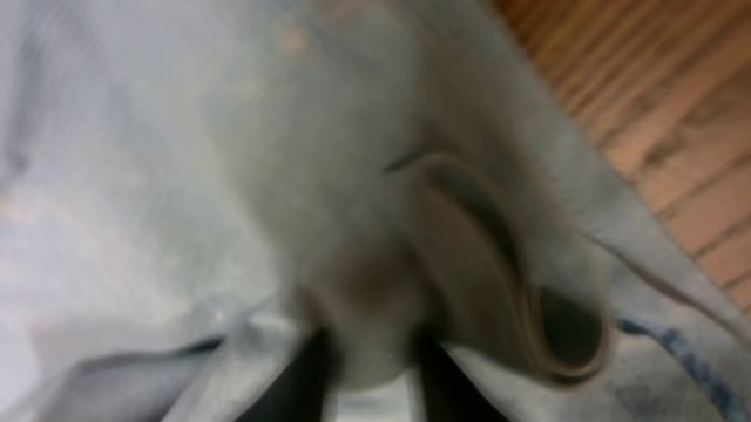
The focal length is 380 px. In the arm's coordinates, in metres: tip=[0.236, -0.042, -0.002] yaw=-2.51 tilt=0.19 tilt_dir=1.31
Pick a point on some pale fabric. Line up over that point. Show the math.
Pale fabric: at (387, 270)
Going straight down, the gripper lands at: (374, 335)
Offset right in the image ≈ 0.002 m
Offset up in the image ≈ 0.020 m
Image right, in the arm's axes = (cos(yaw), sin(yaw)) = (cos(-2.51), sin(-2.51)) = (-0.807, -0.590)
Image up, in the arm's axes = (-sin(yaw), cos(yaw)) = (0.590, -0.807)
Move = offset right * image right + offset up * image up = 0.002 * (-0.807, -0.590) + 0.020 * (0.590, -0.807) = (0.010, -0.017) m
Goal = tip + move = (0.236, -0.042) + (0.010, -0.017) = (0.246, -0.059) m
Length of the move = sqrt(0.010^2 + (-0.017)^2) = 0.01972 m
Lined up to begin with (within 0.02 m)? 0.01972 < 0.02, so yes
